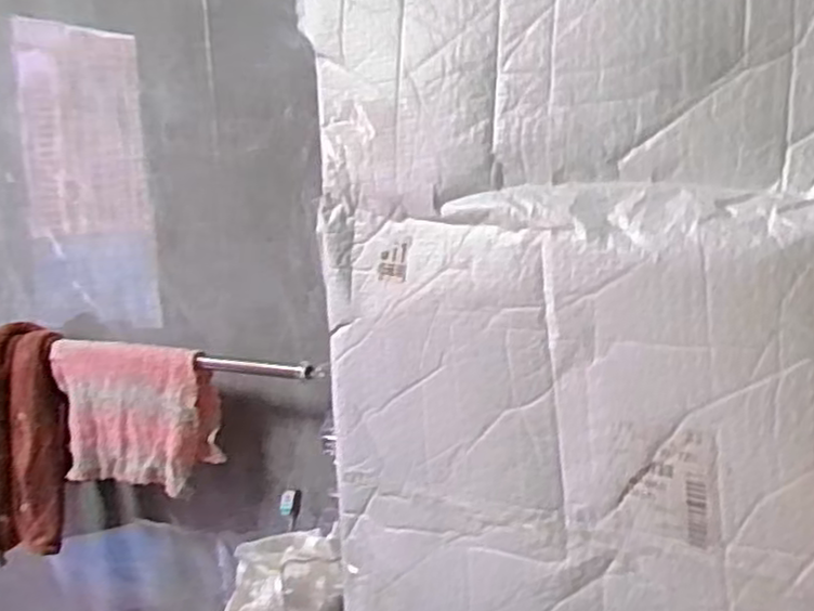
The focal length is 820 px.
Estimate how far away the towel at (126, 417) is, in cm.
91.6
